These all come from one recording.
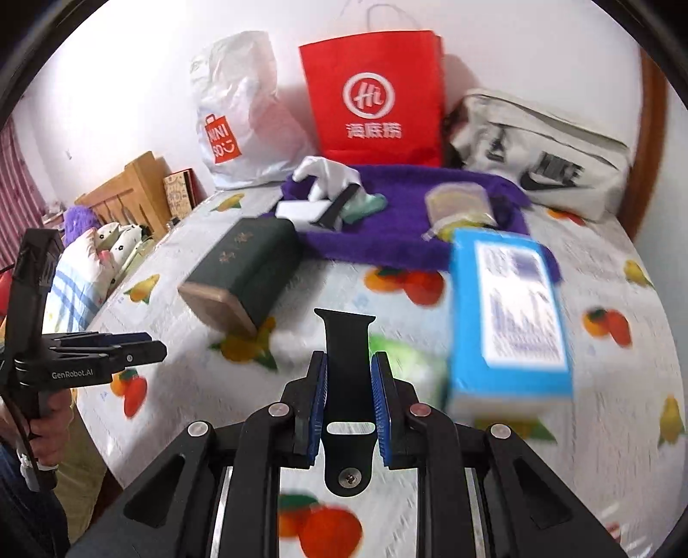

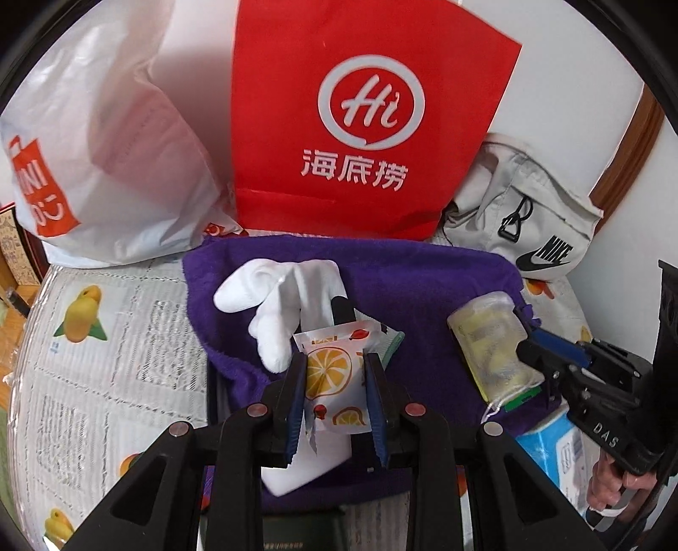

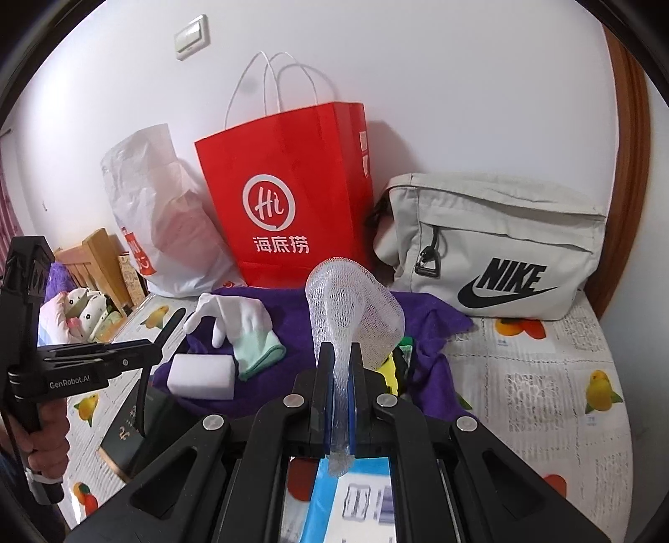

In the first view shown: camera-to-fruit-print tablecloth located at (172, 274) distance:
13.4 inches
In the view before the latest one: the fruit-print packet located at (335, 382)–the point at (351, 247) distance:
6.0 inches
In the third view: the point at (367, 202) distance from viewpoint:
14.4 inches
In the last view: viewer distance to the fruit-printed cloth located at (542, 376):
8.9 inches
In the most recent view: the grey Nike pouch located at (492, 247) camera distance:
10.4 inches
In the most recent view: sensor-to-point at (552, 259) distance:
9.5 inches
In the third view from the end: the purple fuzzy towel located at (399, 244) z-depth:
10.3 inches
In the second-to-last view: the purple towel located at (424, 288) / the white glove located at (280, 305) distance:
7.1 inches
